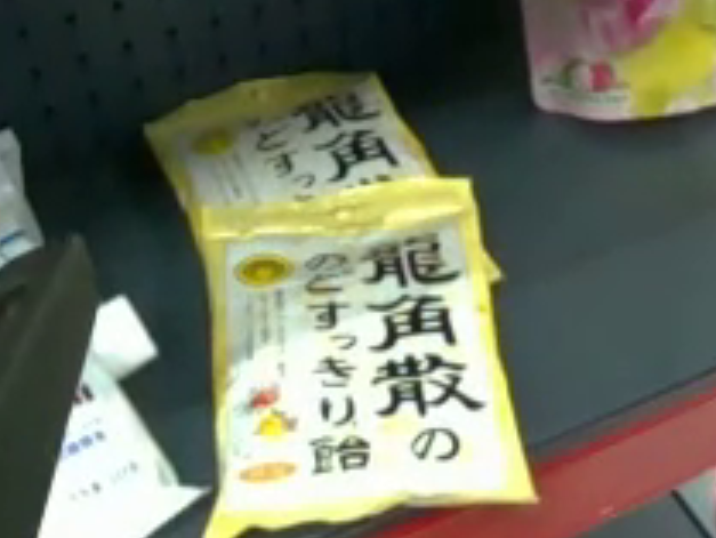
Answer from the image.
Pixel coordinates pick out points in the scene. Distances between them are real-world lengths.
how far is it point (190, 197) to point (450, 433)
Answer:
My estimate is 20.4 centimeters.
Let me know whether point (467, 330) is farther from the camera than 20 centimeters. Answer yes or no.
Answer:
Yes
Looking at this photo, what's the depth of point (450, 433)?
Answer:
Estimated at 45.4 centimeters.
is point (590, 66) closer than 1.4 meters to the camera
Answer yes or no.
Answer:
Yes
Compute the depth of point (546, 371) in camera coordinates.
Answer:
Maybe 50.5 centimeters.
